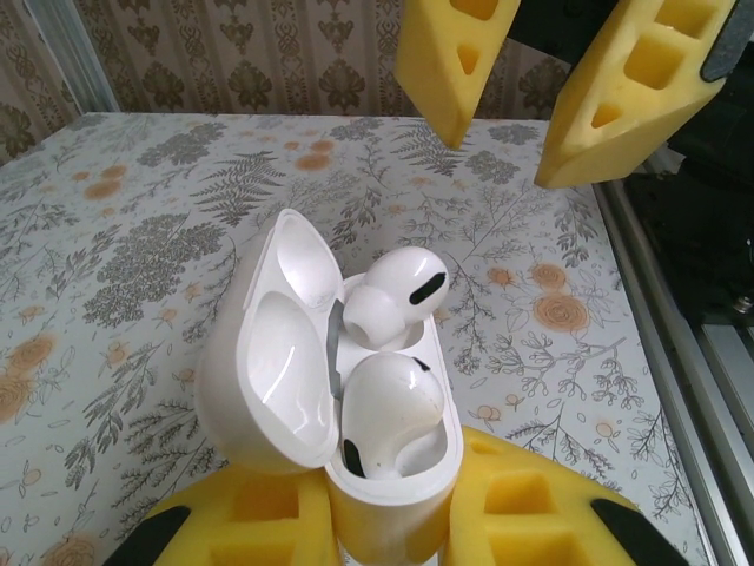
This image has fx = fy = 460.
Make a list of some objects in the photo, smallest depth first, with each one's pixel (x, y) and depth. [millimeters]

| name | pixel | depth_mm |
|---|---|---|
| white wireless earbud | [391, 401] | 64 |
| white wireless earbud | [405, 285] | 87 |

